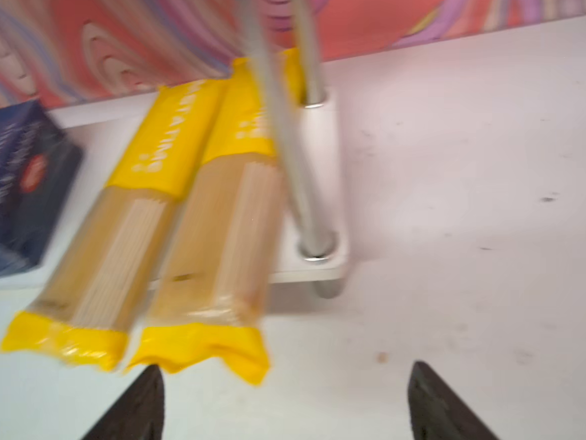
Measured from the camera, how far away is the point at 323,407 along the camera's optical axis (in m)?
0.26

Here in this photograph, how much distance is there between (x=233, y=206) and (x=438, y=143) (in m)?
0.24

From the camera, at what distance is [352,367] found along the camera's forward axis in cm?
26.6

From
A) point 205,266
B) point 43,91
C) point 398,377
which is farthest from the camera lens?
point 43,91

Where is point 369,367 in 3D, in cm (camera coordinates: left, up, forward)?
(-5.6, -10.1, 26.4)

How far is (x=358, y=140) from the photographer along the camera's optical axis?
0.39 meters

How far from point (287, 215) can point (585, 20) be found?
46.8 centimetres

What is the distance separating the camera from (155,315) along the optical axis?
21.5cm

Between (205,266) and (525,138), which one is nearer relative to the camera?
(205,266)

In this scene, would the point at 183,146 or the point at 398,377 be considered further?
the point at 183,146

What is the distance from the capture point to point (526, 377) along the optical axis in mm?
244

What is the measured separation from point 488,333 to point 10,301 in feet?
1.49

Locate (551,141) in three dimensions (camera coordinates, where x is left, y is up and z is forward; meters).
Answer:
(-0.255, 0.074, 0.338)

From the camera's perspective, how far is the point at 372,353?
0.27m

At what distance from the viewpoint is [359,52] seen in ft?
1.67

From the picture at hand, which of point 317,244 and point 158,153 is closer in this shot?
point 317,244

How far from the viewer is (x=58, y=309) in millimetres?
229

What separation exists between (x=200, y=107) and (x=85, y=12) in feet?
1.08

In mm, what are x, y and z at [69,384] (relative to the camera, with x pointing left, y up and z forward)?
(189, -129, 291)

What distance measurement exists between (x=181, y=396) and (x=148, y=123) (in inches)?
9.28

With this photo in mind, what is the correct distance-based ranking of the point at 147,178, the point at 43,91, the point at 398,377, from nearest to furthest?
the point at 398,377
the point at 147,178
the point at 43,91

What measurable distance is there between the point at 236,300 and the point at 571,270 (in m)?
0.26

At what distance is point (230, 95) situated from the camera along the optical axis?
1.084ft
